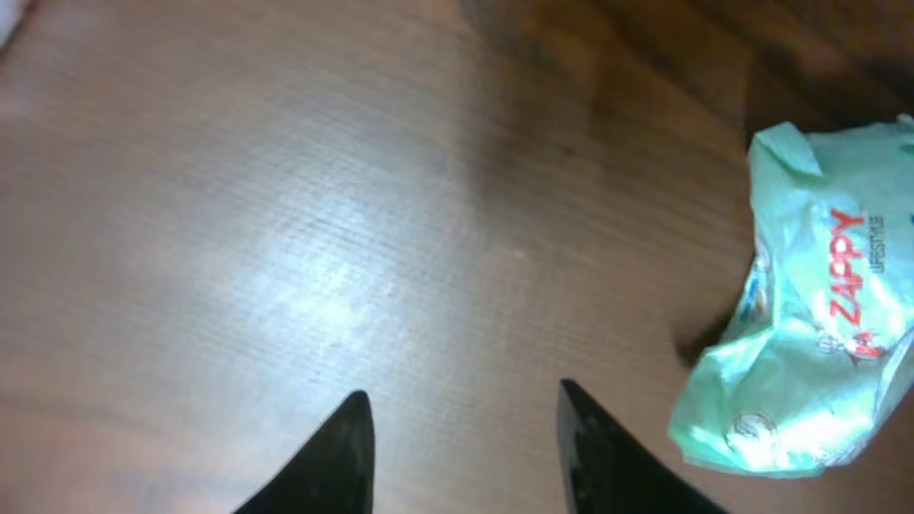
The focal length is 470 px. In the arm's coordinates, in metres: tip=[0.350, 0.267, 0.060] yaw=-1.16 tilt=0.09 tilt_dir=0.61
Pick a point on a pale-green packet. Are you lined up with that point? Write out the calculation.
Pale-green packet: at (797, 386)
Spot straight below the gripper: (457, 290)
Offset right in the picture ≈ 0.099 m
Offset up in the picture ≈ -0.015 m
Picture right, in the arm's axes = (cos(yaw), sin(yaw)) = (cos(-1.16), sin(-1.16)) = (0.399, -0.917)
Picture up, in the arm's axes = (-sin(yaw), cos(yaw)) = (0.917, 0.399)
Move = offset right × picture right + offset up × picture up = 0.099 × (0.399, -0.917) + (-0.015) × (0.917, 0.399) = (0.026, -0.097) m
Goal = tip + move = (0.350, 0.267) + (0.026, -0.097) = (0.376, 0.170) m
Length of the move = √(0.026² + (-0.097)²) = 0.100 m
Lined up (within 0.02 m)? 0.100 ≥ 0.02, so no
